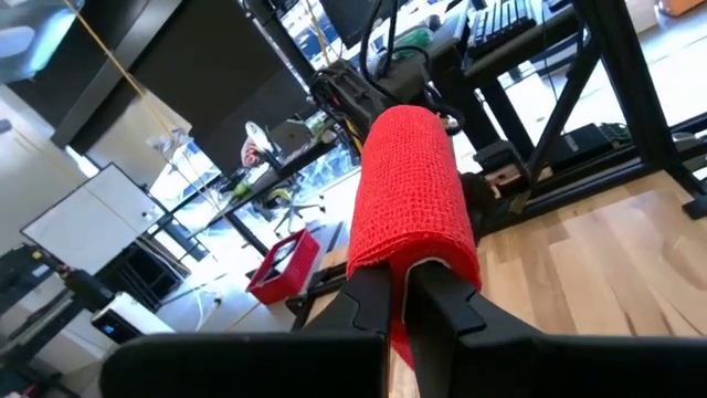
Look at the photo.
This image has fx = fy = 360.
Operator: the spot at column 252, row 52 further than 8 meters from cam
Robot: no
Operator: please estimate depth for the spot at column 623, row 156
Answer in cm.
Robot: 57.6
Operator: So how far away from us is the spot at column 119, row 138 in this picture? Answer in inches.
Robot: 150.6
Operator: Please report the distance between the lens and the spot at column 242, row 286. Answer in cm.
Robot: 341.0
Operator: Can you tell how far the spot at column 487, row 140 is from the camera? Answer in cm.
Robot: 98.8
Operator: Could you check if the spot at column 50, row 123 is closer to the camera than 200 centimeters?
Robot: no
